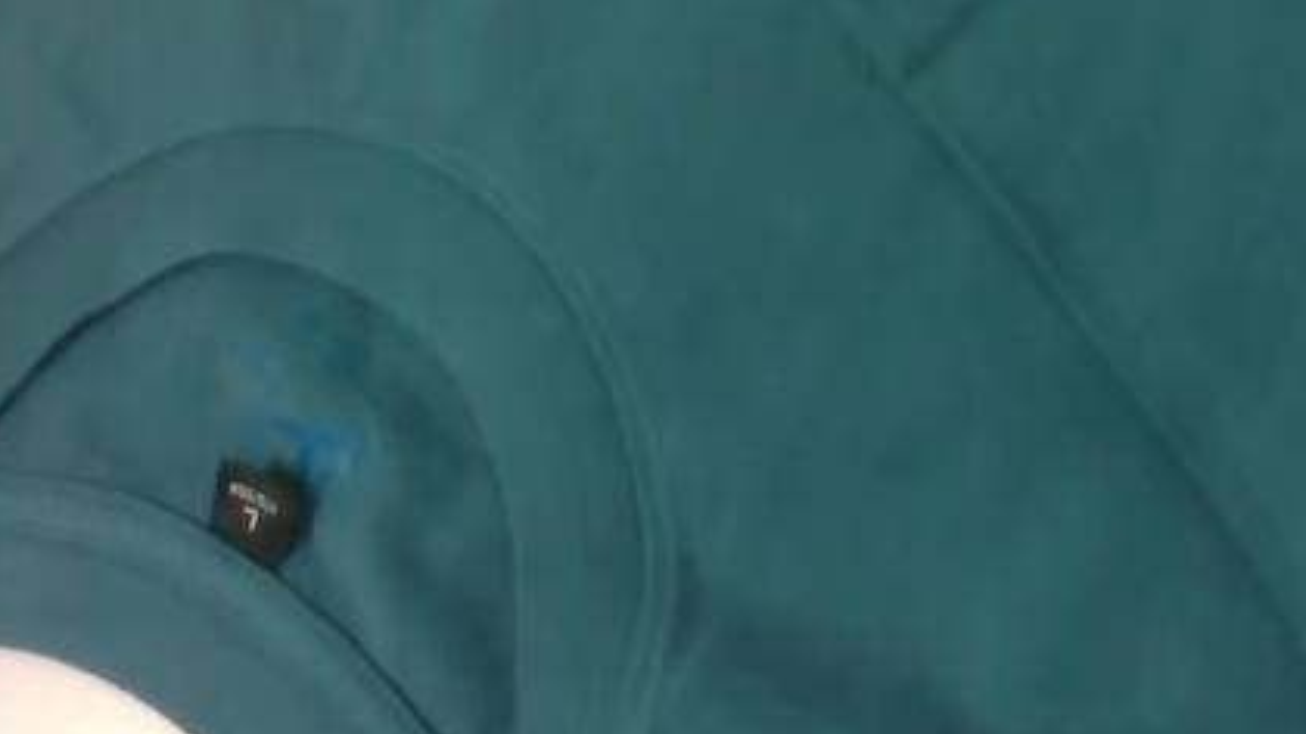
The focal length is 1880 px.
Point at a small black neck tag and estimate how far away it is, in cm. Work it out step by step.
Pixel: (259, 505)
Opposite edges: (243, 552), (269, 472)
Span in pixels = sqrt((269 - 243)**2 + (552 - 472)**2) = 84 px
Real span ~ 1.4 cm
Depth = focal length * real span / span in pixels = 1880 * 1.4 / 84 = 31.3 cm
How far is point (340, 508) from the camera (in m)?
0.311
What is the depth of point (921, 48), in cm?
28.6
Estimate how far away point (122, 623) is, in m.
0.324
